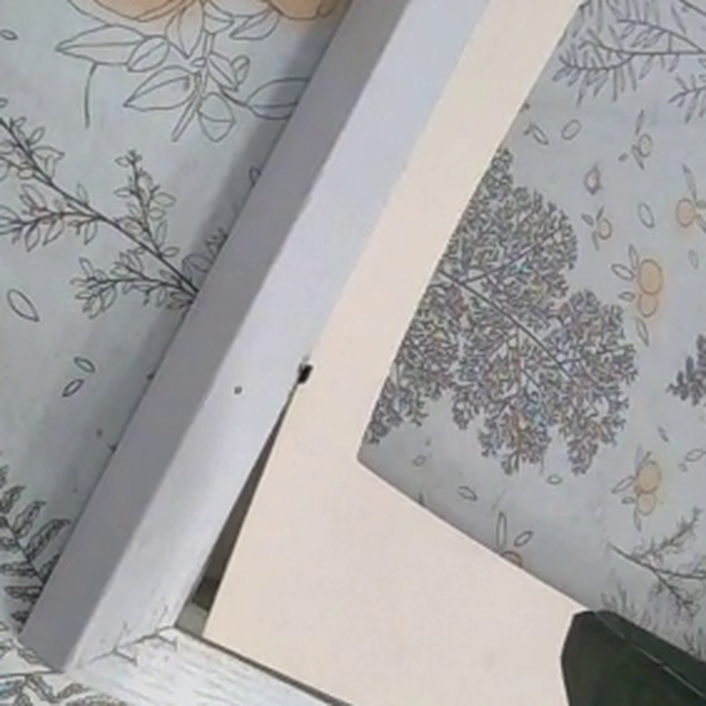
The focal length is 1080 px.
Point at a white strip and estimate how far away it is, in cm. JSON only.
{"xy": [200, 427], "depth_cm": 21.3}
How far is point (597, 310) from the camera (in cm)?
30.5
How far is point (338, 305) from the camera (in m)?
0.23
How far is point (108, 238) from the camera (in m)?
0.23
